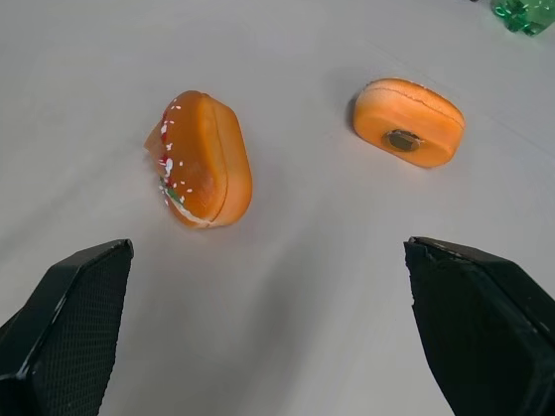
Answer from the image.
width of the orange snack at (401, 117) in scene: 5 cm
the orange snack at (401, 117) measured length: 8 cm
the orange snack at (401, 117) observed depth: 27 cm
